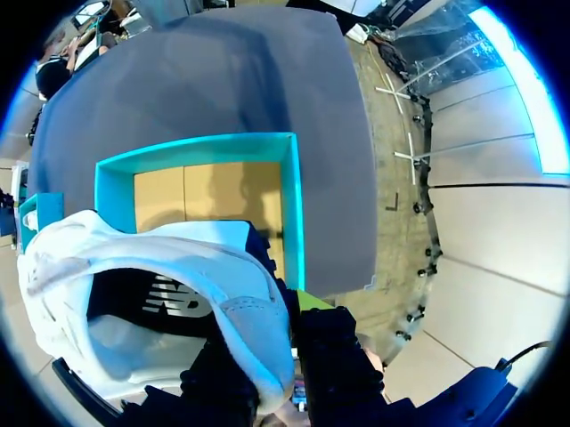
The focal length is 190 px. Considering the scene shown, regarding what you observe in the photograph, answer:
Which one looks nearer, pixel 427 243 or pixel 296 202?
pixel 296 202

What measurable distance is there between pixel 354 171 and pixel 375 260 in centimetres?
23.7

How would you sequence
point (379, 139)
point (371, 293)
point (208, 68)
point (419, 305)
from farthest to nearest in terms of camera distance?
point (419, 305)
point (371, 293)
point (379, 139)
point (208, 68)

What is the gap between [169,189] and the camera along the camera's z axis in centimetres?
36.2

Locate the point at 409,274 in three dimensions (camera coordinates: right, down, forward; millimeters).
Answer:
(1174, 525, 1410)

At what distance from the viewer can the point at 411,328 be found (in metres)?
1.50

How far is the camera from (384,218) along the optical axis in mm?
1318

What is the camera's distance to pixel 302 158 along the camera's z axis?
400 mm

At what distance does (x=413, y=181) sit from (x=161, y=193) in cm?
172.2

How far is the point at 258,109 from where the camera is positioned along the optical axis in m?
0.38

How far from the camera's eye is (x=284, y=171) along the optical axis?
1.119 ft

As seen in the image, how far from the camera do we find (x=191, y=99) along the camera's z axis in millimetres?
353

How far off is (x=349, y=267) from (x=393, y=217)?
1153mm

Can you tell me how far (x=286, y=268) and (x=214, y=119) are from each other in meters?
0.37

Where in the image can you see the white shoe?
(178, 267)

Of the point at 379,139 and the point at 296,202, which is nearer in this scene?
the point at 296,202

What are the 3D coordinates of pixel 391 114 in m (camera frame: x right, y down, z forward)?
(0.947, -0.907, 1.261)

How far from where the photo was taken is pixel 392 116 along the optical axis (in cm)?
126.3
